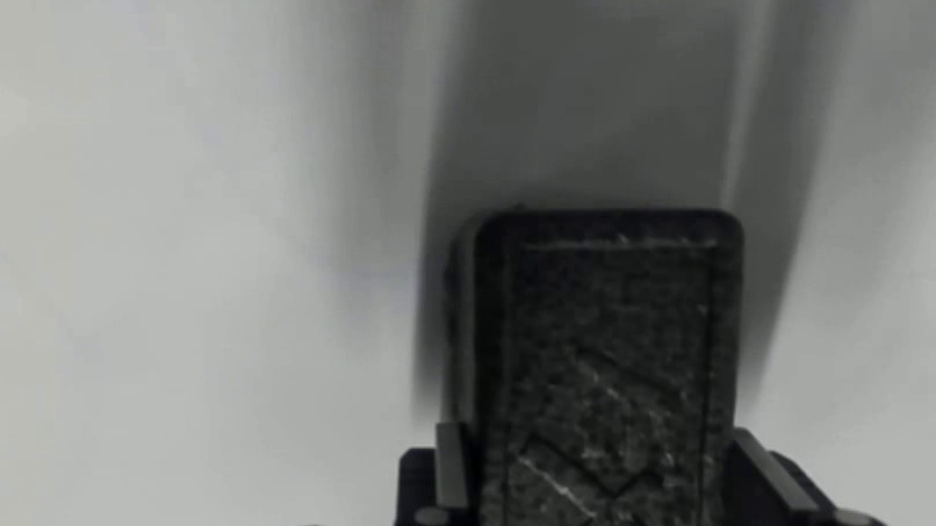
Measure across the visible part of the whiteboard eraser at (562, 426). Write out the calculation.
True size ≈ 4.9 cm
Endpoints: (470, 423), (726, 434)
Apparent size = √((726 − 470)² + (434 − 423)²) = 256 px
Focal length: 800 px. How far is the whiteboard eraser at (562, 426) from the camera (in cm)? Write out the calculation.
Depth = focal length × true size / apparent size = 800 × 4.9 / 256 = 15.3 cm
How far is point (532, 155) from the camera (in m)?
0.16
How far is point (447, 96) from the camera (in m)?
0.16
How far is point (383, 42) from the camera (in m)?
0.16
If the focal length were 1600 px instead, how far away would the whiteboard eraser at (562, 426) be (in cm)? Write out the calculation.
Depth = focal length × true size / apparent size = 1600 × 4.9 / 256 = 30.6 cm
